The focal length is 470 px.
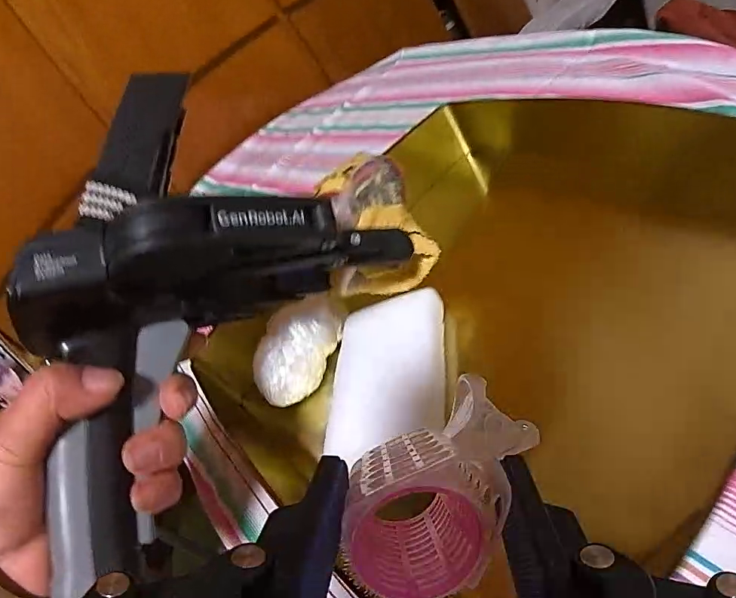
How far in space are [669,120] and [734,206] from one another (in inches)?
2.45

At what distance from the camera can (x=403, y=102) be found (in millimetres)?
532

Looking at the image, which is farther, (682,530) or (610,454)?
(610,454)

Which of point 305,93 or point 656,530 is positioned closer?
point 656,530

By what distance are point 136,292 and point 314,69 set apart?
0.871m

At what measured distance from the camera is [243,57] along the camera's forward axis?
0.779m

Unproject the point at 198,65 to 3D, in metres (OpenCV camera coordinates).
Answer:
(-0.317, -0.429, 0.735)

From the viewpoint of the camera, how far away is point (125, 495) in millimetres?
141

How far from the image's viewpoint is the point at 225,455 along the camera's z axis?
0.937 feet

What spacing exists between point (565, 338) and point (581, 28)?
2.011 ft

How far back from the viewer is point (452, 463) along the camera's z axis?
107 mm

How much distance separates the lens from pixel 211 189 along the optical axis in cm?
69.9

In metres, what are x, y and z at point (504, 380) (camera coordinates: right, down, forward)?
(0.066, 0.039, 0.216)

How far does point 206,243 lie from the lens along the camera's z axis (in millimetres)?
143

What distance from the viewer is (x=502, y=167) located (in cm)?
33.2

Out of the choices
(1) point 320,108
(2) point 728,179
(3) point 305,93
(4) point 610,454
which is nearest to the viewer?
(4) point 610,454

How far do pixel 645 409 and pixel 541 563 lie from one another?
12.8cm

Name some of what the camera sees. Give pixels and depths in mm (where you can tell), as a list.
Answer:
- pink curler [422, 533]
- gold tray [648, 269]: 209 mm
